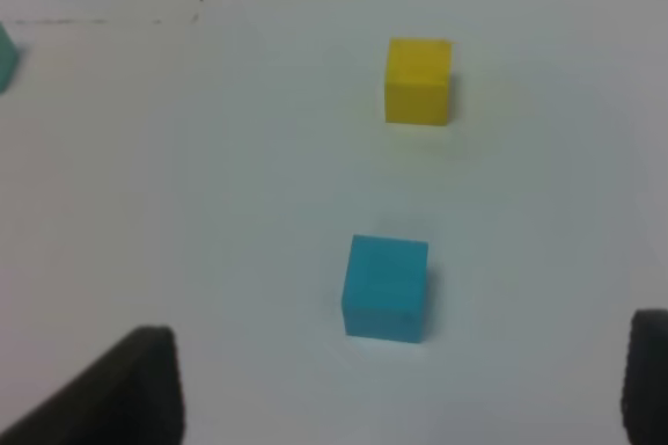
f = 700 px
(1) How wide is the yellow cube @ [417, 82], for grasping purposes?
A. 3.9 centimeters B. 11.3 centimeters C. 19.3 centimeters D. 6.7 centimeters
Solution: A.
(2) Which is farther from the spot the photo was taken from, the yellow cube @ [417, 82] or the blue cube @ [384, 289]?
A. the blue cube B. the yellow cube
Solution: B.
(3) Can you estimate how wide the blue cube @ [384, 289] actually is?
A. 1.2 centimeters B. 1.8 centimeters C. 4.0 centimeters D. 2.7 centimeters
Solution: C.
